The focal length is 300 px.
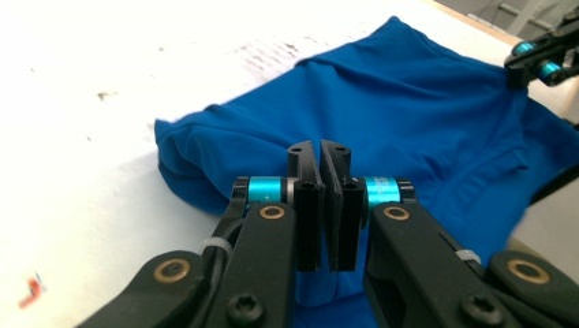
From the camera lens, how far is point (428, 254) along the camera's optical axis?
2.37 inches

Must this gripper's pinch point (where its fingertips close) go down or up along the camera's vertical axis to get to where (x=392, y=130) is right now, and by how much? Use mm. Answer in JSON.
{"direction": "up", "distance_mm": 34}

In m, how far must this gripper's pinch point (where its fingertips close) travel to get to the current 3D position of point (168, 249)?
0.09

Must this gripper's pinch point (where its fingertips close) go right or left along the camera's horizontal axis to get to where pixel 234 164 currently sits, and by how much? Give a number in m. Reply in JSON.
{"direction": "left", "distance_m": 0.037}

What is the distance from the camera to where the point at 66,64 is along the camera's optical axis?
22.9cm

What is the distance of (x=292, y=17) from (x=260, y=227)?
34.7cm

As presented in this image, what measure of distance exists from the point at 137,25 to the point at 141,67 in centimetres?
7.1

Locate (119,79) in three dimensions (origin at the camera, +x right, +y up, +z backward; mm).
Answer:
(-133, 66, -229)

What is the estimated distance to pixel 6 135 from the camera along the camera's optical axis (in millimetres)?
179

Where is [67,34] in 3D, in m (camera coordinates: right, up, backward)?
(-0.192, 0.112, -0.254)

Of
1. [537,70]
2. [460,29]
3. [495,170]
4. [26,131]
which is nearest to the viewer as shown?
[26,131]

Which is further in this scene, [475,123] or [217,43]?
[217,43]

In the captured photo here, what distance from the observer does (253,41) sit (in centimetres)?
30.2

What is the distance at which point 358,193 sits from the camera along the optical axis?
8.3 centimetres

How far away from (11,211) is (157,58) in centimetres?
15.9

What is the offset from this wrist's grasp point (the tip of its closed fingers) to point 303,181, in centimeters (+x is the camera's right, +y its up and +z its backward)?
(-0.5, 0.2, 2.4)

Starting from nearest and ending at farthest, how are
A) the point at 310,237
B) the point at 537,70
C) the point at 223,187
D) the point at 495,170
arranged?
the point at 310,237
the point at 223,187
the point at 495,170
the point at 537,70

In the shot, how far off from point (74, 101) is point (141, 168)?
80 mm

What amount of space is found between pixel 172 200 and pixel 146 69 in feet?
0.44

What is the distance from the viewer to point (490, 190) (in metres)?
0.22

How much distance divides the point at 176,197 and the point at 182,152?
30mm

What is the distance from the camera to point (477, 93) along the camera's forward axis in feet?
0.91

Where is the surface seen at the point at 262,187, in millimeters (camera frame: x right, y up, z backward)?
(-8, -7, -92)

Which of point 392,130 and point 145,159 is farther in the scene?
point 392,130

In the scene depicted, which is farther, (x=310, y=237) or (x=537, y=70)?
(x=537, y=70)

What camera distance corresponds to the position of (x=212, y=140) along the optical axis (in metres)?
0.15

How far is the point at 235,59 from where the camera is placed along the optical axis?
27.5cm
